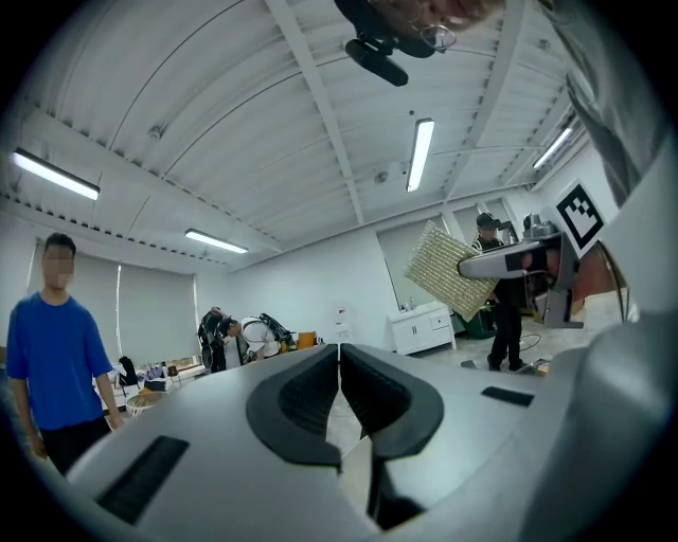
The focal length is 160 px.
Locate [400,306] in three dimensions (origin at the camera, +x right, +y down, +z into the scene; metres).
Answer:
(1.272, 0.777, 3.054)

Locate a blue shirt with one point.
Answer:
[54, 354]

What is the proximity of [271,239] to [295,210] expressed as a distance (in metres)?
1.016

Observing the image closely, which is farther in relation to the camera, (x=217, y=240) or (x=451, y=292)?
(x=217, y=240)

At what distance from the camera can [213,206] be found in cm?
185.7

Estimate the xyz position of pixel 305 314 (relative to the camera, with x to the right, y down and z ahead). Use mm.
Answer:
(-713, 1042, 3427)

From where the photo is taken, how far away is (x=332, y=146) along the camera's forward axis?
5.056 feet

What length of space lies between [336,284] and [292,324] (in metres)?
1.371

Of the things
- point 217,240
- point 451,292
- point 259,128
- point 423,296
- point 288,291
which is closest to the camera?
point 451,292

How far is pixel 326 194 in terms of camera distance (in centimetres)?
235.8

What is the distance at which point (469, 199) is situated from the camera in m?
3.011

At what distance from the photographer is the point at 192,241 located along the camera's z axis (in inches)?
97.21

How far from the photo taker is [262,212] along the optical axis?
2.348 metres

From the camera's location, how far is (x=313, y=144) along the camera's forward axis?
1.464 m

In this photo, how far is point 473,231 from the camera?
9.601ft

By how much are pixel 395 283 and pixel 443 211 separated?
6.590ft

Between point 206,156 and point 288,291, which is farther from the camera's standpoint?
point 288,291

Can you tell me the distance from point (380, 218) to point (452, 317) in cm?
249.1
